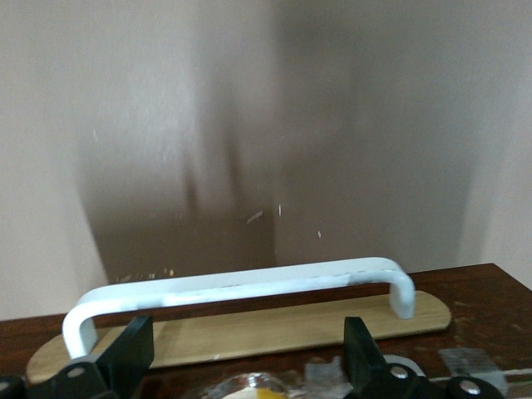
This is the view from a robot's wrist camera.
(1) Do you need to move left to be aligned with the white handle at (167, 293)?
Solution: Yes
